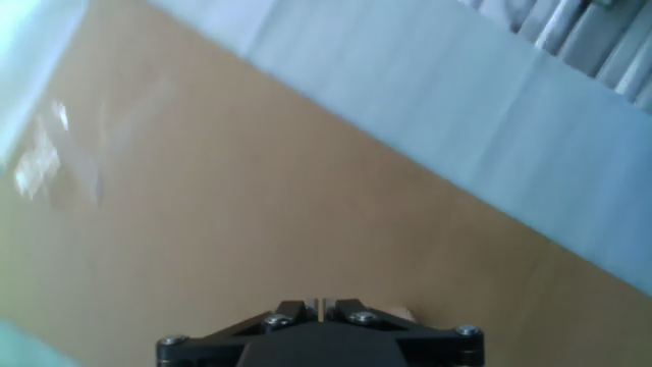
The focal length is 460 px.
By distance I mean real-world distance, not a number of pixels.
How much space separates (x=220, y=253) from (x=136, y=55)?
7.16 inches

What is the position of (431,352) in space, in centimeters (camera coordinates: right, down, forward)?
(2.7, 4.6, 12.4)

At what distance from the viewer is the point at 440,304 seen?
39.4 cm

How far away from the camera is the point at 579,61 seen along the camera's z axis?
1.306 ft

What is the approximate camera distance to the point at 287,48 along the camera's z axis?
0.396 meters

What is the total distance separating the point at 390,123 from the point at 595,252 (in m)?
0.208

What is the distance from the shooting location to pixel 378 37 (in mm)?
396

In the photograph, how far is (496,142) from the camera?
0.398 metres

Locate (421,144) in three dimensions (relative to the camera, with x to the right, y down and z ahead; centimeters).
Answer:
(8.0, -3.0, 39.8)

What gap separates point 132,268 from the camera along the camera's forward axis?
394 mm

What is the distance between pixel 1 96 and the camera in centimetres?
39.1

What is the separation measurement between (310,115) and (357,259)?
12.9 centimetres

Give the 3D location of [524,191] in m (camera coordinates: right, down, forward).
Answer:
(0.168, 0.010, 0.398)

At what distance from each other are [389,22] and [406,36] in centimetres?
1.9

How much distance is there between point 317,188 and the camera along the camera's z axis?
393 millimetres

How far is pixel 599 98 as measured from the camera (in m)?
0.398

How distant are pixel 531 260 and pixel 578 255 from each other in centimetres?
4.1

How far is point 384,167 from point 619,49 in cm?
22.7
